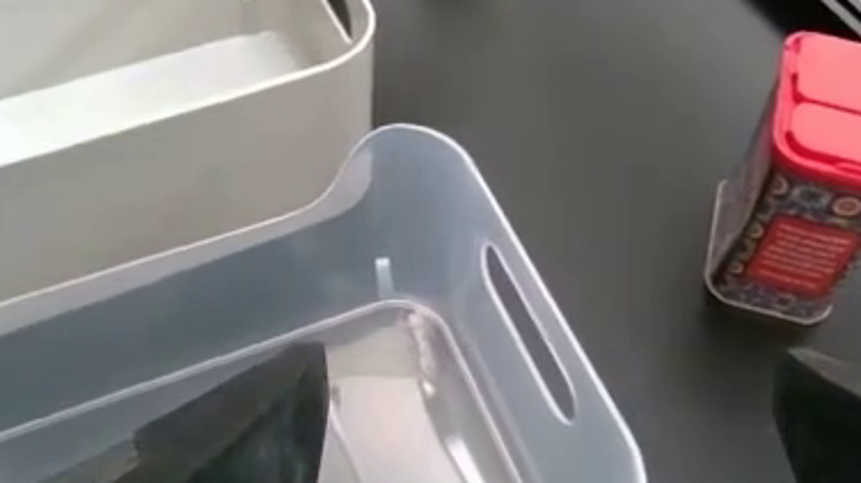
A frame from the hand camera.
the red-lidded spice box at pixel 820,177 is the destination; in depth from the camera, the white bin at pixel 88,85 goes closer
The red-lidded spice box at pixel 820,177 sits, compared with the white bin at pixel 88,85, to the right in the photo.
